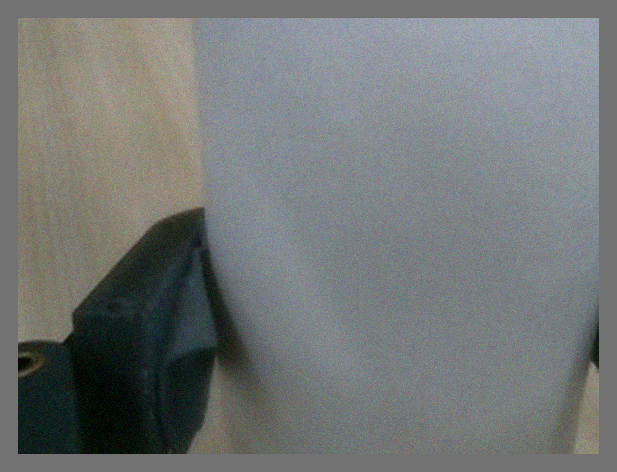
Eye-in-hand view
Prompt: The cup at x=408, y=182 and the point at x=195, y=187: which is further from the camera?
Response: the point at x=195, y=187

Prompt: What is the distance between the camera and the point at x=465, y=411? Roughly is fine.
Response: approx. 7 centimetres

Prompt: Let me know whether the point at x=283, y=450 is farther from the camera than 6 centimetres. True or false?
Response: true

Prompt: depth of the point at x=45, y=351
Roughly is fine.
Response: approx. 7 centimetres

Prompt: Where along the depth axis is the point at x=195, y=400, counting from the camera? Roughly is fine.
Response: approx. 8 centimetres

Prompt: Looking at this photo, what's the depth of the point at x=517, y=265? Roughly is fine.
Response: approx. 6 centimetres

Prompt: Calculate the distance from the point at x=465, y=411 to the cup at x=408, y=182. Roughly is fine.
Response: approx. 3 centimetres

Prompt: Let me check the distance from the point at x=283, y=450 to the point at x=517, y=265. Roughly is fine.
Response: approx. 4 centimetres

